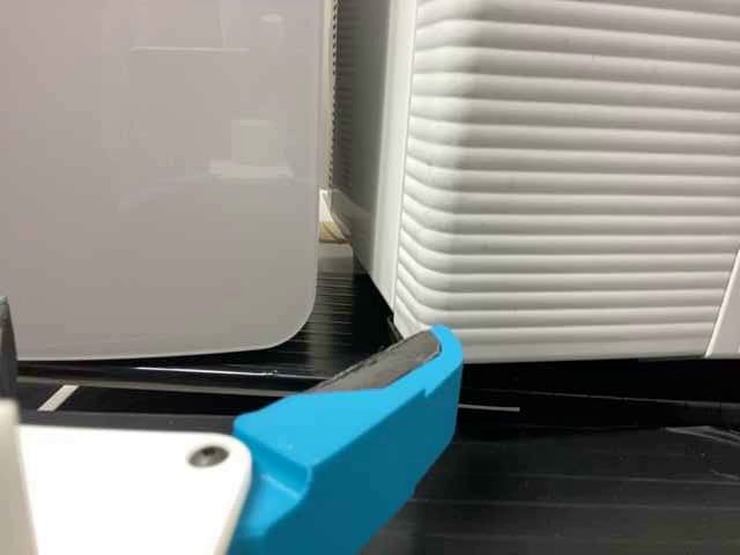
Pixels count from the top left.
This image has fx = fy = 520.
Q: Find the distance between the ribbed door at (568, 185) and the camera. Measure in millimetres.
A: 185 millimetres
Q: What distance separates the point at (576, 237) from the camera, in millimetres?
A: 193 millimetres
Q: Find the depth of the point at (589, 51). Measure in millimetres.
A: 169 millimetres
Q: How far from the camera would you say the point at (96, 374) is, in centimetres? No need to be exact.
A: 26 centimetres
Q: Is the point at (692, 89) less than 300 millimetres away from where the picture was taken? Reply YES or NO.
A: YES
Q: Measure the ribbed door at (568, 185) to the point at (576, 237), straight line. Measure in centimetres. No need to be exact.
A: 2 centimetres
